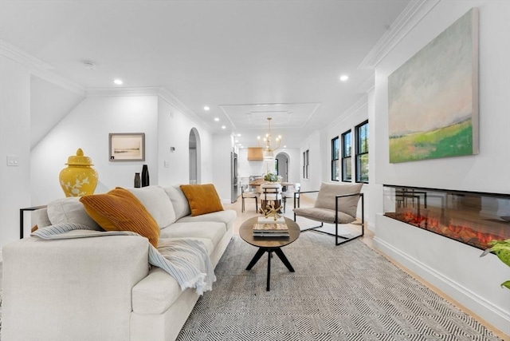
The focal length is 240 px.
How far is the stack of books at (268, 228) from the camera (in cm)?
227.0
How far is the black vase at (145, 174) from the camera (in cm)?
418.8
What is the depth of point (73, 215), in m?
1.618
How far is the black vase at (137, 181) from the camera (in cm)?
416.8
